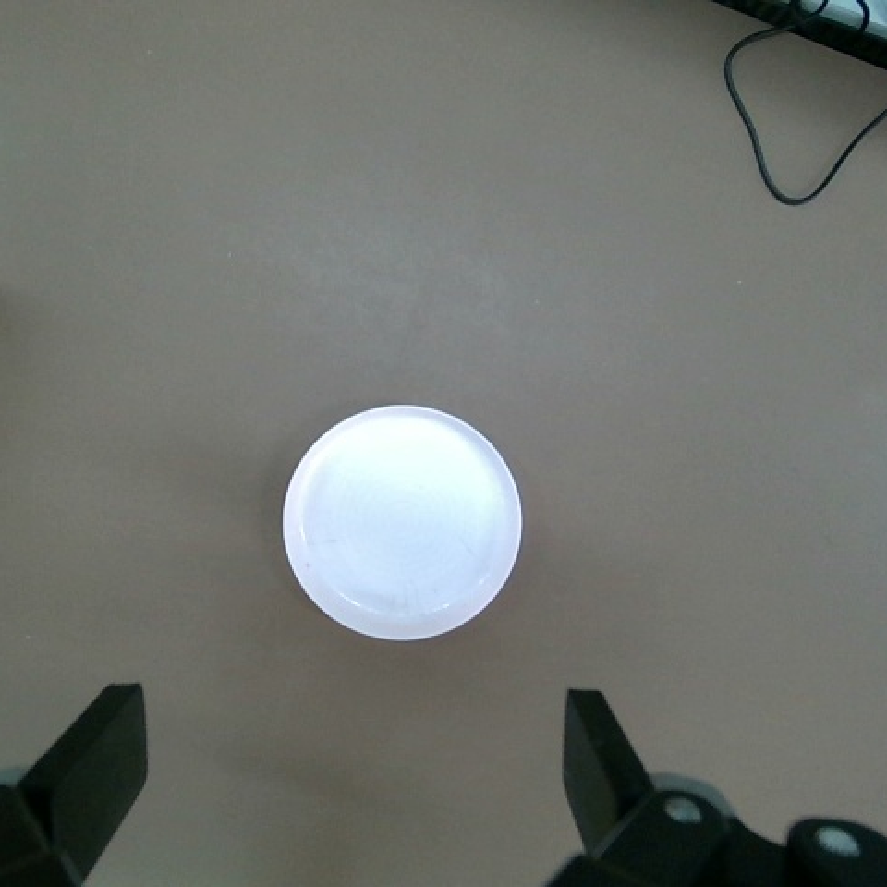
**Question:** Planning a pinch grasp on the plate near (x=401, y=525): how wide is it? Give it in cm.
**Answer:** 18.4 cm

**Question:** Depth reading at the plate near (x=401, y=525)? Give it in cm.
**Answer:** 56.7 cm

